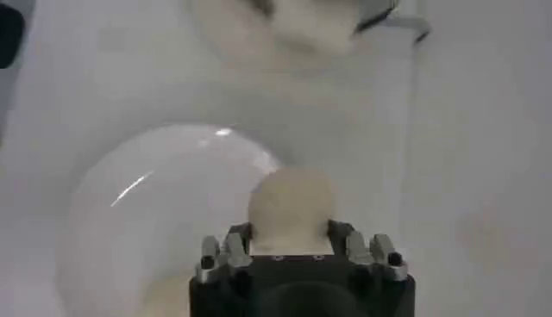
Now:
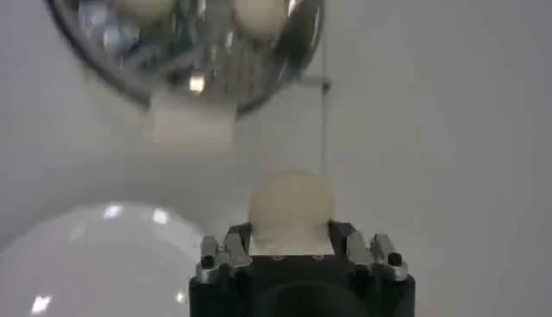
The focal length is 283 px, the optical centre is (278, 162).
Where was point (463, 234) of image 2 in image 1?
out of view
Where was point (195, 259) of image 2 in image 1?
hidden
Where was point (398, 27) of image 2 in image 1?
out of view
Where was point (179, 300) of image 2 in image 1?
hidden
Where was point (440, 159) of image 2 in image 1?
out of view
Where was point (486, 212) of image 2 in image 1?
out of view
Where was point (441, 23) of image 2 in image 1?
out of view
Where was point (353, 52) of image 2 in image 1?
out of view
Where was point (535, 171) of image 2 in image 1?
out of view
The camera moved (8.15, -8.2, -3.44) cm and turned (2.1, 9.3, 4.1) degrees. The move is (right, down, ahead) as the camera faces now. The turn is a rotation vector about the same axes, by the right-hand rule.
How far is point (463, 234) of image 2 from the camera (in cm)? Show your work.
In image 1: out of view, so can't triangulate
Estimated depth ≈ 70.6 cm
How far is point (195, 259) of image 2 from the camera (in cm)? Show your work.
In image 1: hidden, so can't triangulate
Estimated depth ≈ 43.5 cm
